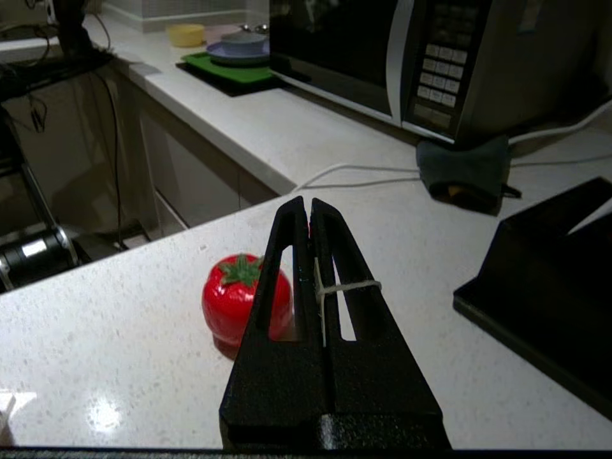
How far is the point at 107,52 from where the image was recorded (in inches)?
45.78

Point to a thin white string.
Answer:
(338,288)

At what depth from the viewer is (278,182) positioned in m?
0.627

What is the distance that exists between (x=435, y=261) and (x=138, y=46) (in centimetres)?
116.5

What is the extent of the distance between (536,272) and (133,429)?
1.104 ft

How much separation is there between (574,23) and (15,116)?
52.96 inches

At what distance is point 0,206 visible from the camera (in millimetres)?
1388

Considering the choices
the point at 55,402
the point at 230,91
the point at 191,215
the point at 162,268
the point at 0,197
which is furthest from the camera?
the point at 0,197

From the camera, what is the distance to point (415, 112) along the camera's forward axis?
65.8cm

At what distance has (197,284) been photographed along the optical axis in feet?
1.362

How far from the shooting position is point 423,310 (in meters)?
0.400

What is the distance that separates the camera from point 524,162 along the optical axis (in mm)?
670

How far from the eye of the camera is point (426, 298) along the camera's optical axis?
0.415 m

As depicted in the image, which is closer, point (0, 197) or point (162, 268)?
point (162, 268)

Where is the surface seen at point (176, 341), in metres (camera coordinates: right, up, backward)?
(-0.113, -0.098, -0.356)

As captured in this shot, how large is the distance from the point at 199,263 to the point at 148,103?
0.803 m

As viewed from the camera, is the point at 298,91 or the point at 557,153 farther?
the point at 298,91

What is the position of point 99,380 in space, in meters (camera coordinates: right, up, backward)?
(-0.166, -0.122, -0.319)
